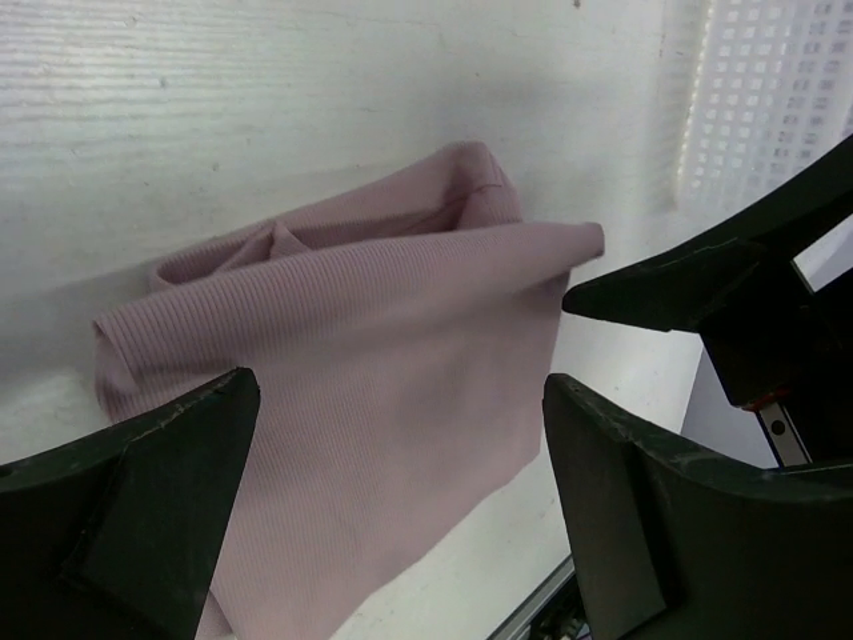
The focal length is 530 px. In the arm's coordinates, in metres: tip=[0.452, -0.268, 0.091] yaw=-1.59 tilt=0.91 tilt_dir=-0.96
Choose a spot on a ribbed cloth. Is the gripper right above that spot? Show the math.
Ribbed cloth: pixel (389, 310)
Spot straight below the gripper: (323, 346)
Error right in the image: about 0.023 m
Error up in the image: about 0.008 m
Image right, in the arm's axes = (cos(yaw), sin(yaw)) = (cos(-1.59), sin(-1.59)) = (-0.019, -1.000)
Image up, in the arm's axes = (-sin(yaw), cos(yaw)) = (1.000, -0.019)
Move = error right * image right + error up * image up = 0.023 * (-0.019, -1.000) + 0.008 * (1.000, -0.019) = (0.008, -0.023) m
Target = tip + move = (0.452, -0.268) + (0.008, -0.023) = (0.460, -0.291) m
Length of the move = sqrt(0.008^2 + (-0.023)^2) = 0.024 m
Lined up (within 0.02 m)? 0.024 >= 0.02, so no
